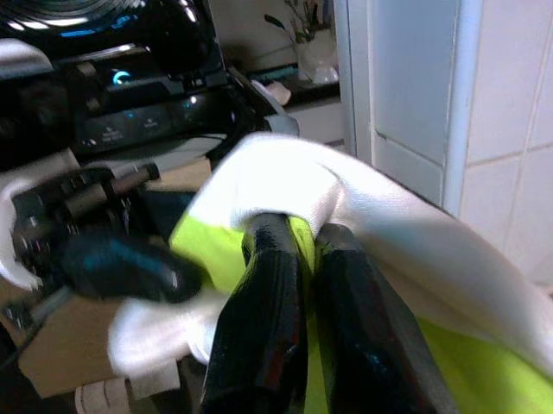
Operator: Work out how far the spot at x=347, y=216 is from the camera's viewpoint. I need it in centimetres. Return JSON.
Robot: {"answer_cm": 10.2}
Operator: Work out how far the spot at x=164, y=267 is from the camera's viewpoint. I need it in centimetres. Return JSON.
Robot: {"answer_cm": 11.2}
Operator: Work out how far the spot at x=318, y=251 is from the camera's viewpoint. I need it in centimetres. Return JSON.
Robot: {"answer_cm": 8.3}
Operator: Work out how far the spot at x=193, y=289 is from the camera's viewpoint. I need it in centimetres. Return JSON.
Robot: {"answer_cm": 11.2}
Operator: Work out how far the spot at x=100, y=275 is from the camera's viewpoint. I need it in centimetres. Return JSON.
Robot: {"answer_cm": 12.1}
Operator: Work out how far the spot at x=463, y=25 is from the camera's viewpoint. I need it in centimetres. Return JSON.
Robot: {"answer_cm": 21.3}
